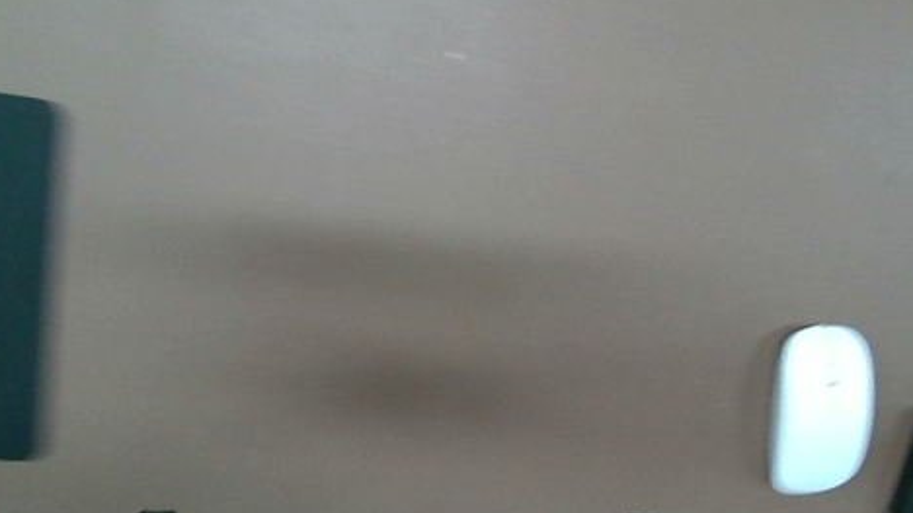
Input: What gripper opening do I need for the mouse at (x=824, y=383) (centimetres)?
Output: About 6.2 centimetres.
